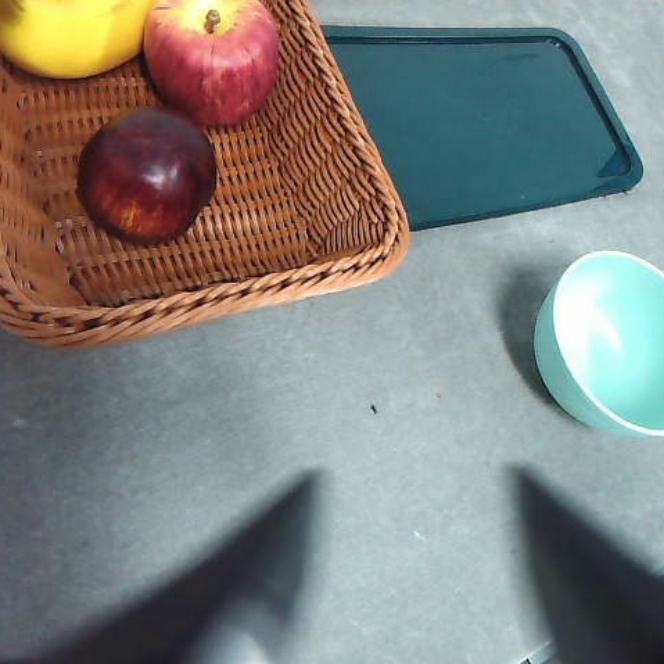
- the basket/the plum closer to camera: The plum.
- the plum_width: 67 mm.
